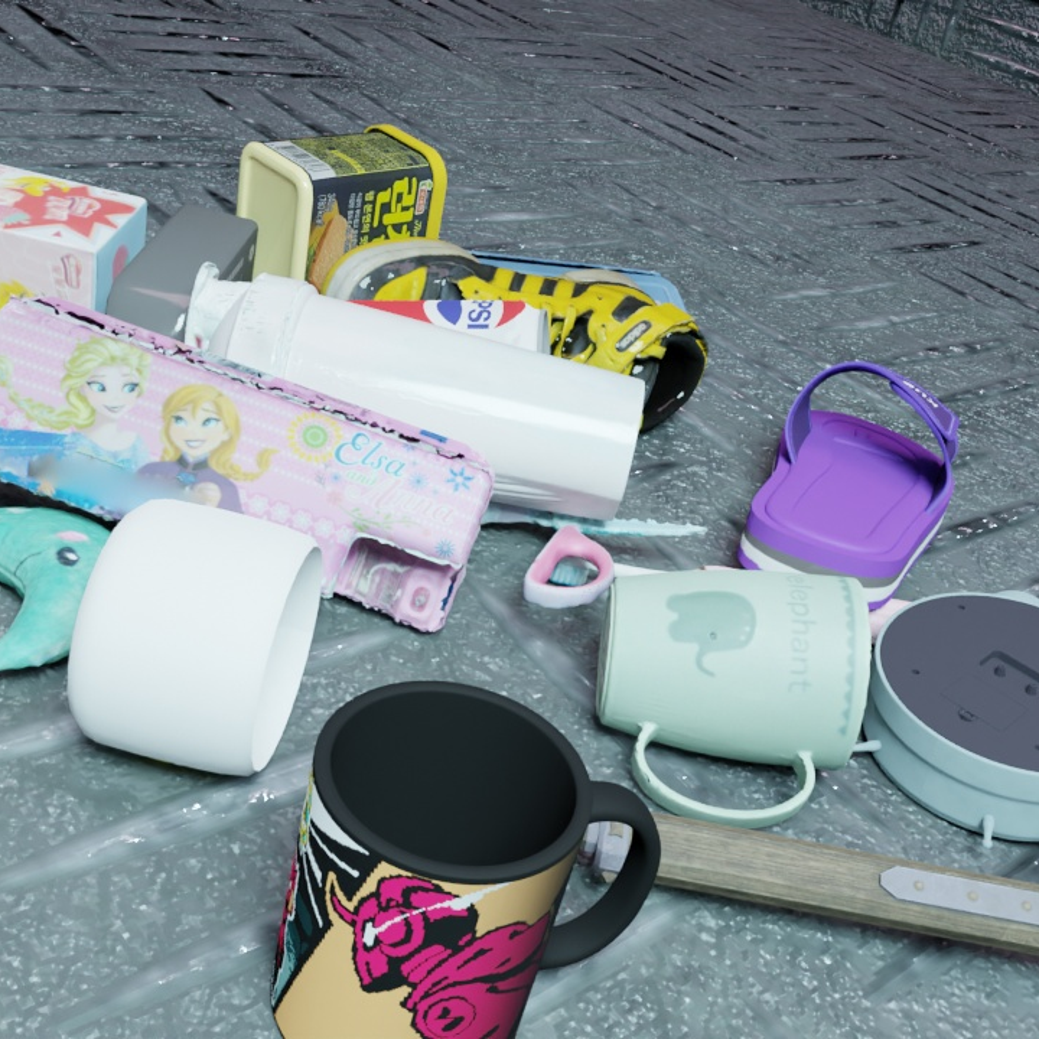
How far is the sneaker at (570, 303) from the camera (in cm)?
79.1
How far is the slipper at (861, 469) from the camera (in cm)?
74.4
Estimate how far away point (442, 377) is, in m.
0.596
